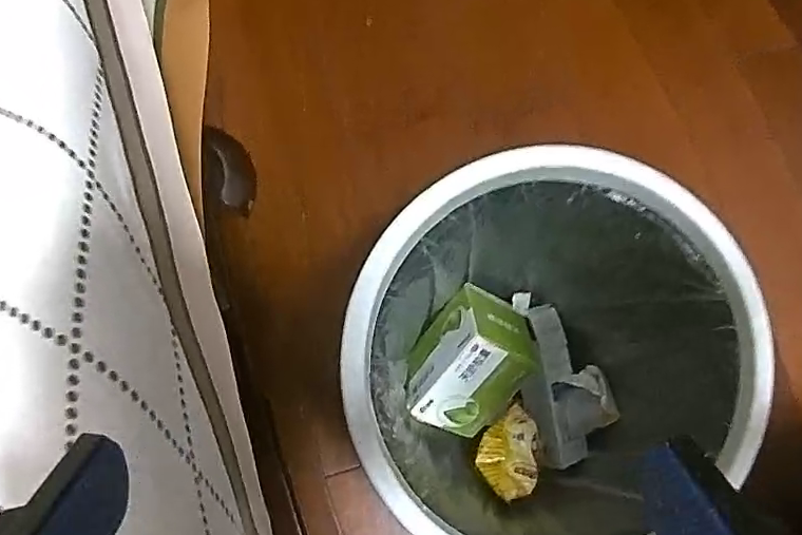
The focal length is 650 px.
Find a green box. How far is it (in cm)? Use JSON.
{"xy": [468, 367], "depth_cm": 44.6}
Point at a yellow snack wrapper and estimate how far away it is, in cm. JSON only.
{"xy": [509, 443], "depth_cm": 45.6}
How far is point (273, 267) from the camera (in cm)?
62.0
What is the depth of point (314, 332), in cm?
60.1
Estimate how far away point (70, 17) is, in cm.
21.4
